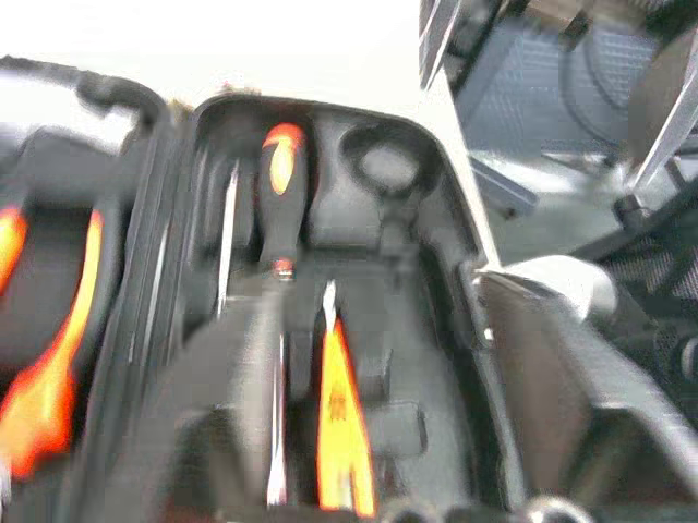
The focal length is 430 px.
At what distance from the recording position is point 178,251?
17.4 centimetres

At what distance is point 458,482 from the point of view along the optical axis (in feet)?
0.561

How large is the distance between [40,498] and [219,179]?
0.478ft

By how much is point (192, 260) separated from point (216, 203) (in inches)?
1.51

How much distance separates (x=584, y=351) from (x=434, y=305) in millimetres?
138

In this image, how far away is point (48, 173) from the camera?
0.182m

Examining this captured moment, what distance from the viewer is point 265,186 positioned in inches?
8.19

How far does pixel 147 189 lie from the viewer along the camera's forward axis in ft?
0.607

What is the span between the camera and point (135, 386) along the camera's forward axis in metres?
0.142

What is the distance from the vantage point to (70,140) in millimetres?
196

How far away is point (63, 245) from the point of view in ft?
0.561

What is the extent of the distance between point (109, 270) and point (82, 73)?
0.118 m

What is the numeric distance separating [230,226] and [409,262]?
0.090m

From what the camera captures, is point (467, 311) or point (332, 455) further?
point (467, 311)

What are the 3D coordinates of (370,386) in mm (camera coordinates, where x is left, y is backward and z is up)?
(-8, -170, -49)

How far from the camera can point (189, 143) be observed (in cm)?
20.4

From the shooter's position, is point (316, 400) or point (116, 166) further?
point (116, 166)

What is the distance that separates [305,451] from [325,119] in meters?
0.174

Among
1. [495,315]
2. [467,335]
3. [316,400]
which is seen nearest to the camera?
[495,315]

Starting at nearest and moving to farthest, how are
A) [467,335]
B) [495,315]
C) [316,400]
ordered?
[495,315] < [316,400] < [467,335]

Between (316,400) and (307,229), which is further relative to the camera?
(307,229)

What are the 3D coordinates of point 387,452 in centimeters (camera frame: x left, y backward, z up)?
(-1.5, -17.1, -7.6)

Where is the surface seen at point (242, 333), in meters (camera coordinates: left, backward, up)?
(0.024, -0.098, -0.016)
